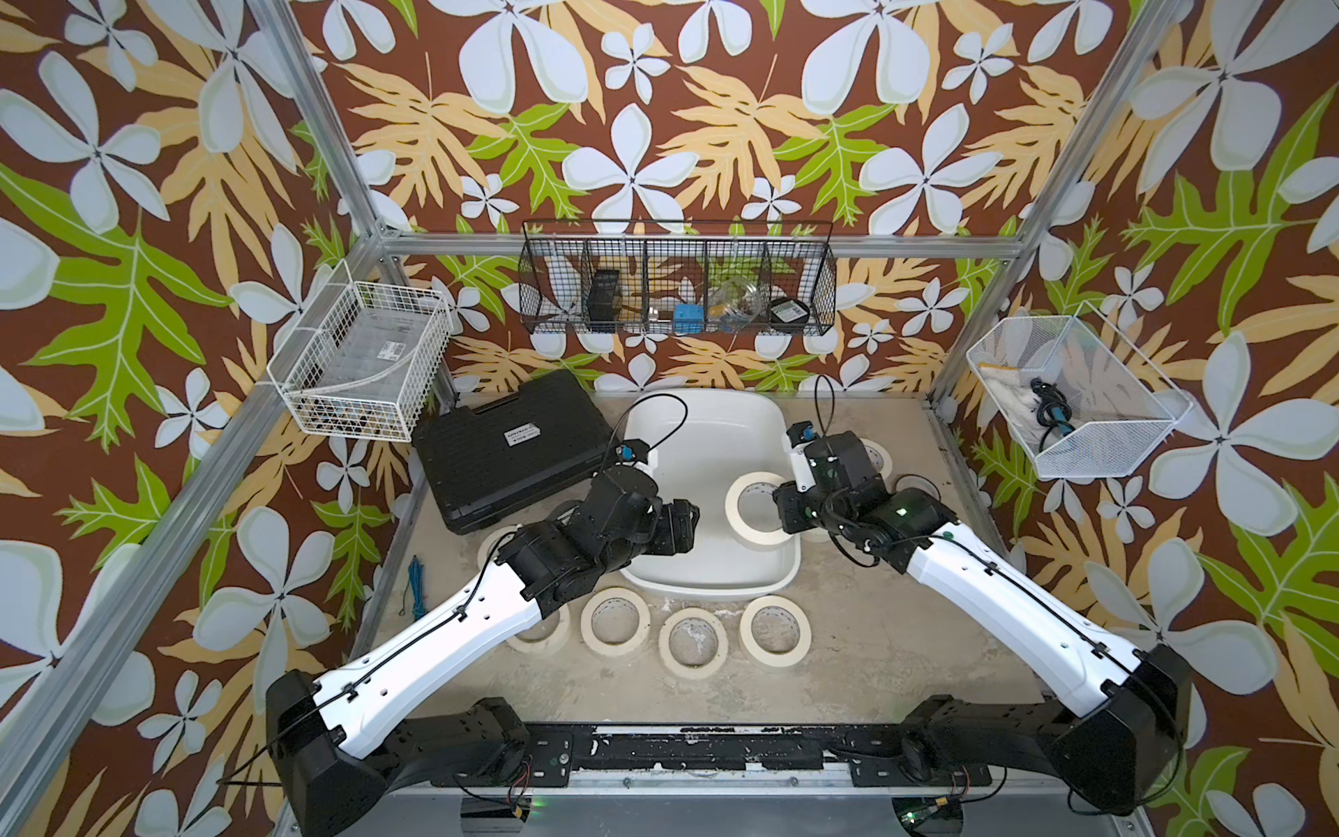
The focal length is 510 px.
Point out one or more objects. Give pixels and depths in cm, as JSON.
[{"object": "masking tape roll twelve", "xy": [775, 631], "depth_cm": 88.0}, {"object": "masking tape roll seven", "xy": [632, 644], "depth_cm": 83.1}, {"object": "masking tape roll nine", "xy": [694, 673], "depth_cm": 80.4}, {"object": "black plastic tool case", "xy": [502, 455], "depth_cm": 103.1}, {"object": "black base rail", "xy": [908, 752], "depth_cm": 66.7}]
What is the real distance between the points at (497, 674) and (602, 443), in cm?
45.6
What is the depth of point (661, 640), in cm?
83.3
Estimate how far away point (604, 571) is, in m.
0.52
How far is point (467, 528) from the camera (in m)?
0.96
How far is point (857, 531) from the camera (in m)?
0.56
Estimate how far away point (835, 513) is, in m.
0.62
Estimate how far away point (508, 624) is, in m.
0.46
